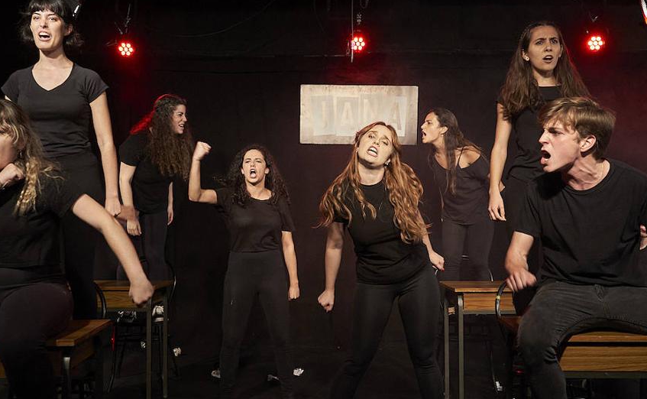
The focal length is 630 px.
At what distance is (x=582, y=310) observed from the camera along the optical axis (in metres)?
2.76

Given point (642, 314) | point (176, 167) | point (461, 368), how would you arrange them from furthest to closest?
point (176, 167)
point (461, 368)
point (642, 314)

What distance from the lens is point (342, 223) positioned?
11.9 ft

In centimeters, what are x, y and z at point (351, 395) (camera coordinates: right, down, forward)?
(15, 106, 344)

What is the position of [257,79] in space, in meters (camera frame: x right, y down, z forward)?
(-0.72, -1.32, 6.87)

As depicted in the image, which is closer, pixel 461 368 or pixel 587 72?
pixel 461 368

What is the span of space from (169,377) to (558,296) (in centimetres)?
381

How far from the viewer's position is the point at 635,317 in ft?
8.95

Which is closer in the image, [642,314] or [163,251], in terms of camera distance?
[642,314]

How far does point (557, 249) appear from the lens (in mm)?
2957

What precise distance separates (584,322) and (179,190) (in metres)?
4.92

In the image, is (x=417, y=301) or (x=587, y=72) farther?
(x=587, y=72)

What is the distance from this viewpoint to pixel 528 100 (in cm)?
371

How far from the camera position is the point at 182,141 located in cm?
574

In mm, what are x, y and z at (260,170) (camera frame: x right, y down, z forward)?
(-468, -214, 4676)

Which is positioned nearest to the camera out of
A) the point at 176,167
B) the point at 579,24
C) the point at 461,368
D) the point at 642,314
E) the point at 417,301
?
the point at 642,314

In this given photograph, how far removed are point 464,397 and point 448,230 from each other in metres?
1.68

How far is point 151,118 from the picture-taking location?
5.53 metres

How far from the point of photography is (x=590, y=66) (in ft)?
22.1

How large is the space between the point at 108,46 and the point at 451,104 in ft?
12.1

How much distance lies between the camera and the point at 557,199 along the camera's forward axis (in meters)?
2.94

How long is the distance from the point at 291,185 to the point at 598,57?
3.51 meters

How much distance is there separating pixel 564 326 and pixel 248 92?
4.87 metres
